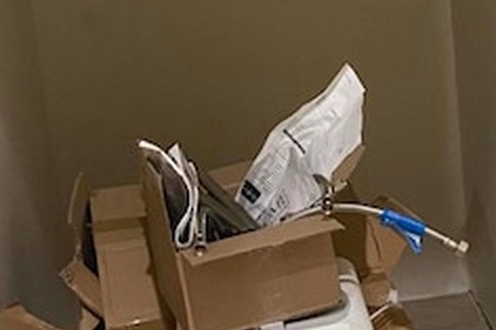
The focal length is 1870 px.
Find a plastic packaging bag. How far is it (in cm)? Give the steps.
Pixel: (305, 152)
Opposite edges: (253, 217), (360, 83)
Apparent size = √((360 - 253)² + (217 - 83)²) = 171 px
Physical size ≈ 22.5 cm
Depth = focal length × physical size / apparent size = 1870 × 22.5 / 171 = 246.1 cm
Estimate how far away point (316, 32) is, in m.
3.33
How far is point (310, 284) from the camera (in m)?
2.36
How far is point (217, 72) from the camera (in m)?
3.30
